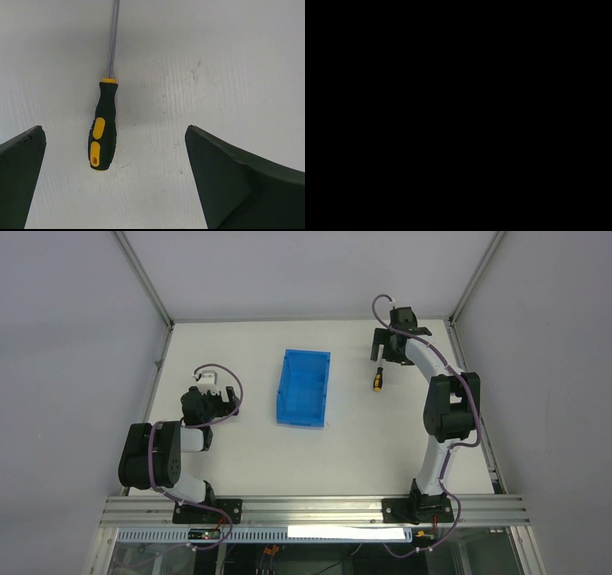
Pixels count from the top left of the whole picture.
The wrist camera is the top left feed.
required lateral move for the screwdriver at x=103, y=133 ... left
